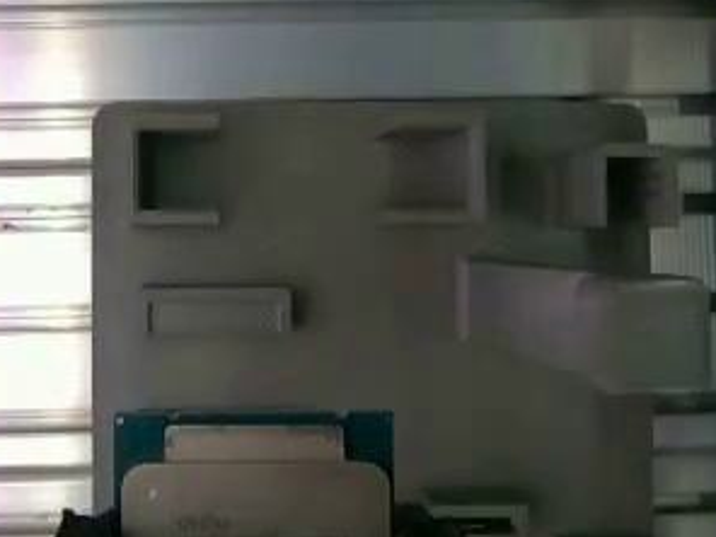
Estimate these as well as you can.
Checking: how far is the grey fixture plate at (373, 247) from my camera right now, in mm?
377
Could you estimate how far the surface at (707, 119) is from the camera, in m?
0.406
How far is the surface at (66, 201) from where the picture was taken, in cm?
36.1
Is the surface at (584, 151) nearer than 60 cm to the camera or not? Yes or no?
yes
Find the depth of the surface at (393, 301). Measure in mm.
380
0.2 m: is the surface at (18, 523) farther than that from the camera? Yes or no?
yes
